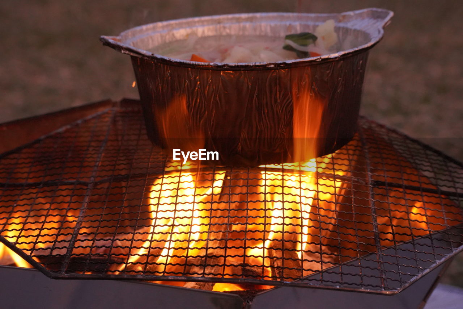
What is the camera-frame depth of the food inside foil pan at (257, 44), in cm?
84.6
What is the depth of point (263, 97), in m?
0.797
